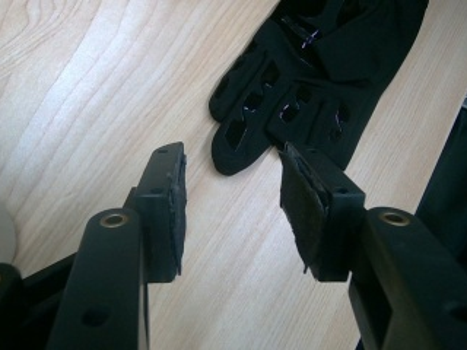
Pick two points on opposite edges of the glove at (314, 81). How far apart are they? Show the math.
Physical span: about 9.6 cm
Edges: (249, 46), (371, 112)
Span in the image = sqrt((371 - 249)^2 + (112 - 46)^2) = 139 px
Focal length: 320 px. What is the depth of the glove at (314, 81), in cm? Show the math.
Distance from the camera = focal length * physical span / span in the image = 320 * 9.6 / 139 = 22.1 cm
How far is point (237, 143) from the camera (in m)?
0.189
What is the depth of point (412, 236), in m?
0.067
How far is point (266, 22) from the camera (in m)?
0.218
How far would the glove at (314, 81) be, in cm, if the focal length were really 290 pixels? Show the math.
Distance from the camera = focal length * physical span / span in the image = 290 * 9.6 / 139 = 20.0 cm
